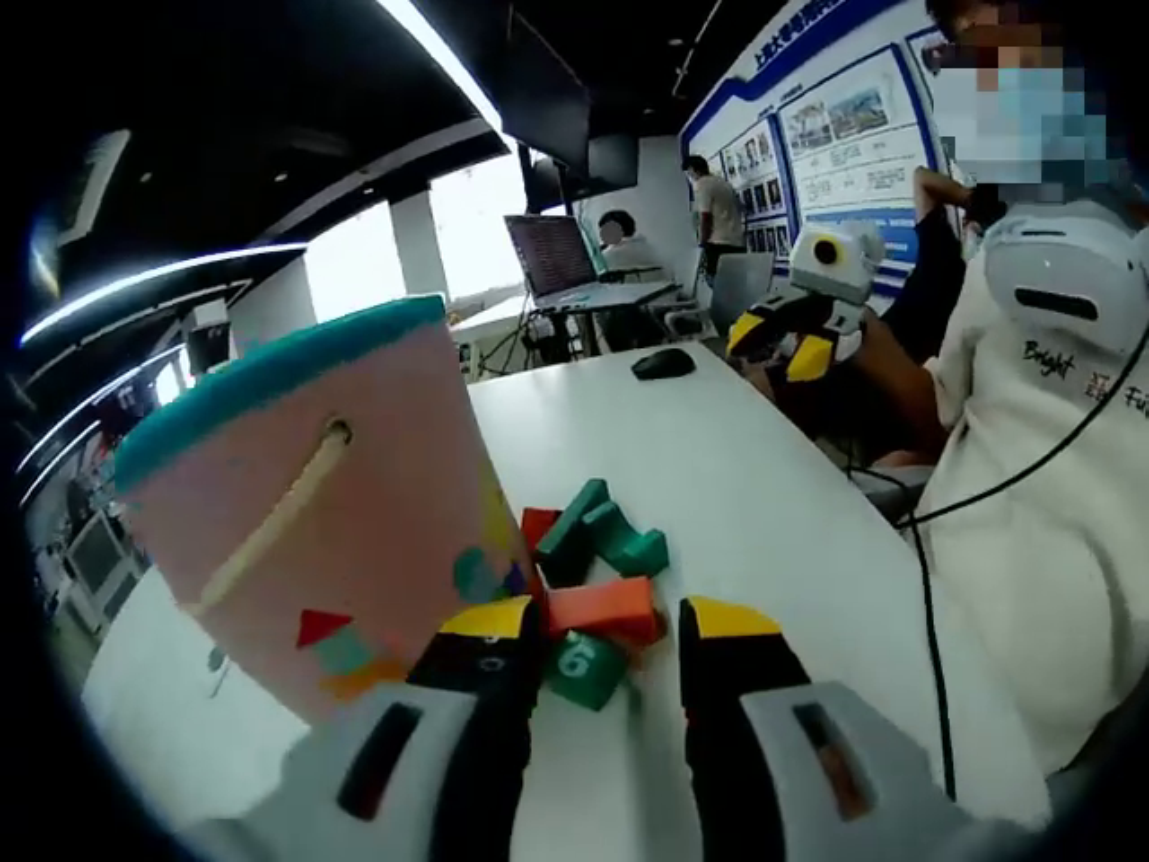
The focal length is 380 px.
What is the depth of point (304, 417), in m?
0.076
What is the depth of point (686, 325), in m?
2.188
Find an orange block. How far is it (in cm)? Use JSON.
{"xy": [616, 609], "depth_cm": 18.6}
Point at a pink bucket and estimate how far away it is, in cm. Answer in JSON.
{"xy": [316, 507], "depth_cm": 8.1}
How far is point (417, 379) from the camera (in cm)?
11.4
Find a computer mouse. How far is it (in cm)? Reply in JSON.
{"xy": [668, 363], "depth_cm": 57.5}
